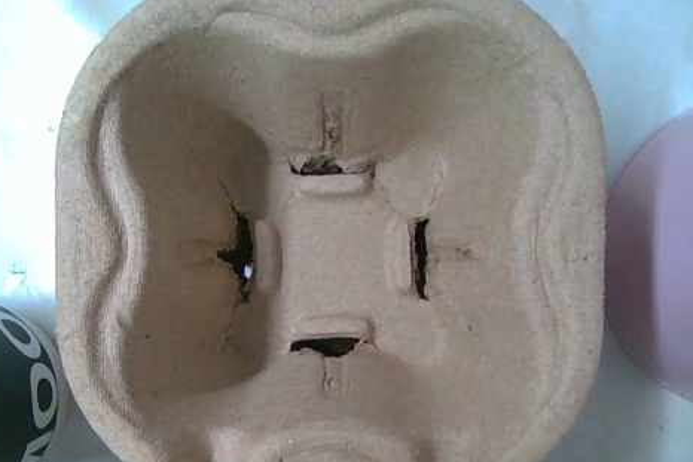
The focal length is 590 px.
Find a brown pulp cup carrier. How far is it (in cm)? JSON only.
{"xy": [336, 248], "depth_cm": 15.0}
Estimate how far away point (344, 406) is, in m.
0.12
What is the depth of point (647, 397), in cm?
19.5
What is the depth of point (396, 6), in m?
0.11
